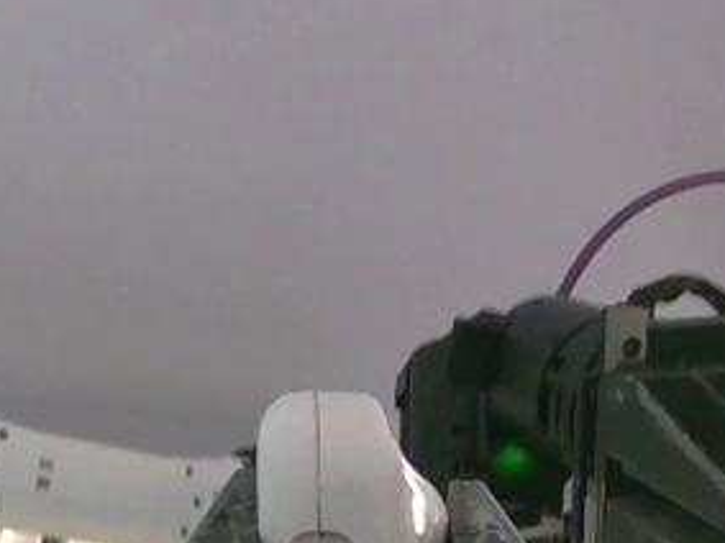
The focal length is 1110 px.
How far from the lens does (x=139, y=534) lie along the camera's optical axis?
581mm

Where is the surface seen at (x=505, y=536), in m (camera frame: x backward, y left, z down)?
(-0.112, -0.015, 0.028)

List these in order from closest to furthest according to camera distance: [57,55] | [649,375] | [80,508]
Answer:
[649,375] < [80,508] < [57,55]

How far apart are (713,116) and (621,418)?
612 mm

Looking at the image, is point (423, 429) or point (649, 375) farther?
point (423, 429)

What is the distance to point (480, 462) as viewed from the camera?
1.373 feet

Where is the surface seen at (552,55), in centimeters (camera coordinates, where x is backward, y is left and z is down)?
(-79.9, -13.6, -15.4)

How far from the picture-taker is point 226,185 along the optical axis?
82.7 cm

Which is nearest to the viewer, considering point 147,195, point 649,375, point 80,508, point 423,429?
point 649,375

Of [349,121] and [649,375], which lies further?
[349,121]

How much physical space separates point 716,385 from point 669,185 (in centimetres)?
59.2

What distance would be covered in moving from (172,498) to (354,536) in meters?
0.503

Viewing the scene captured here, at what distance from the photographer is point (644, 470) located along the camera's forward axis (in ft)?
0.870

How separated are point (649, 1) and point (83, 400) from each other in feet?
1.772

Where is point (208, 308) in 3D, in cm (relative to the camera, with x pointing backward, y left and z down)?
(-87.7, 12.1, 3.1)

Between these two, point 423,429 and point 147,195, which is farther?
point 147,195

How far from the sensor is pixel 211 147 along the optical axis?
0.810 meters

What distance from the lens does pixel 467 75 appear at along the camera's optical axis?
0.801 metres

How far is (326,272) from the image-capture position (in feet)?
2.854

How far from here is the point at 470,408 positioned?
0.422m

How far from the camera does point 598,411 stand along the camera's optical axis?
0.938ft

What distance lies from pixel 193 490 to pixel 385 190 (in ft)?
1.046

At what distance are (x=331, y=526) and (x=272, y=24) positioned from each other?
0.692 m
